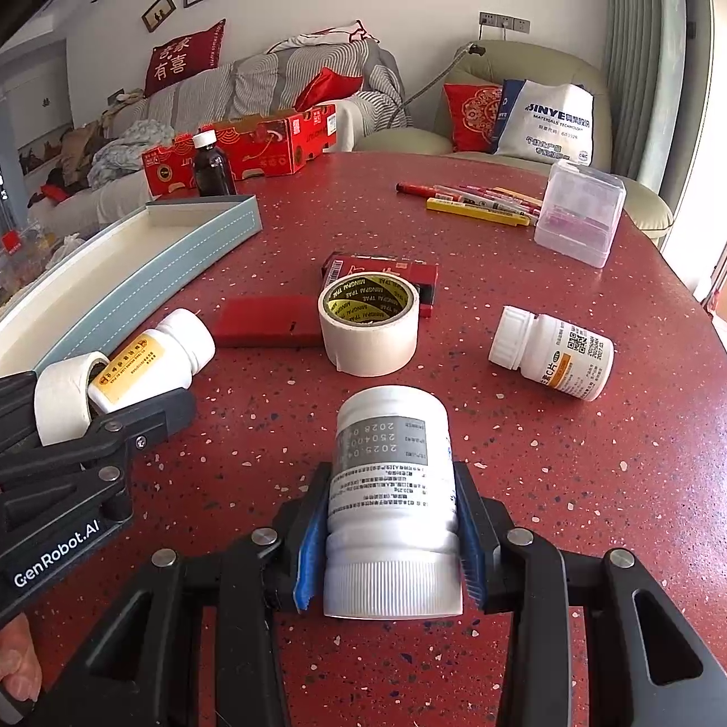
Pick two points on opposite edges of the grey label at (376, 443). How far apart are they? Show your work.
Physical size ≈ 2.8 cm
Edges: (335, 449), (425, 438)
Size in pixels = √((425 − 335)² + (449 − 438)²) = 91 px
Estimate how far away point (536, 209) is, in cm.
30.8
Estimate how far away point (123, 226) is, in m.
0.29
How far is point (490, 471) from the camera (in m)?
0.13
